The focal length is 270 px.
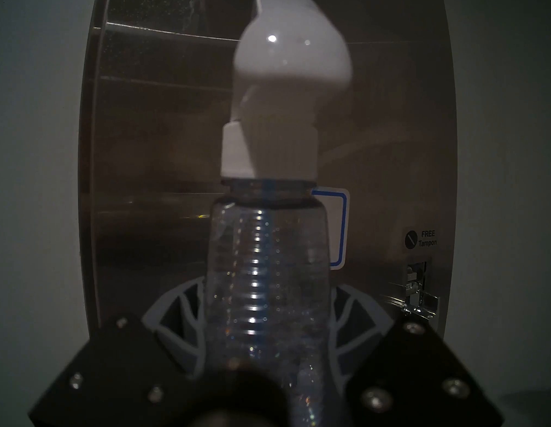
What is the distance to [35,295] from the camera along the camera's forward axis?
0.510 feet

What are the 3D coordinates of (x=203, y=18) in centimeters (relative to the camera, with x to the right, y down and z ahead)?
(-4.2, -11.4, 14.0)

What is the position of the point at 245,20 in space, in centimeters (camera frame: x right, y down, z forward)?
(-1.8, -11.9, 15.0)

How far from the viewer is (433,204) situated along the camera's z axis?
0.235 meters

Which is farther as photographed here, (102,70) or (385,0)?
(385,0)

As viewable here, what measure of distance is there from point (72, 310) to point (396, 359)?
204 millimetres

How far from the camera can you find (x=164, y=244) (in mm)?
144

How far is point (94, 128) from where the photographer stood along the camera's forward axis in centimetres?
12.4

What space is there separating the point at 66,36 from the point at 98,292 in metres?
0.176

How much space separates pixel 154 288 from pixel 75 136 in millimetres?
117

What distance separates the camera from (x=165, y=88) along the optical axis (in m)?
0.136

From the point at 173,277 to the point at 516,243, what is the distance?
1.894 feet

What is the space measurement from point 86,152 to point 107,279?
0.068m

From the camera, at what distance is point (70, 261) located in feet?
0.542

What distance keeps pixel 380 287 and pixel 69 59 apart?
29.1 centimetres

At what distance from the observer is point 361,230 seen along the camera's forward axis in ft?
0.661

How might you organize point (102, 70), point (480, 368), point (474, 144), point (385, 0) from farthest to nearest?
point (480, 368)
point (474, 144)
point (385, 0)
point (102, 70)

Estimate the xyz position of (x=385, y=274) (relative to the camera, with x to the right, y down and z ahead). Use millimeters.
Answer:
(91, 50, 216)

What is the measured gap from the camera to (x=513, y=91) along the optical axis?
0.421 meters

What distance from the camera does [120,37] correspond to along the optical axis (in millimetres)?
123

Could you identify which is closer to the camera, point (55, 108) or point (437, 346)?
point (437, 346)

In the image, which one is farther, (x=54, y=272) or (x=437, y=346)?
(x=54, y=272)

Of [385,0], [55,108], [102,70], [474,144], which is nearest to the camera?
[102,70]
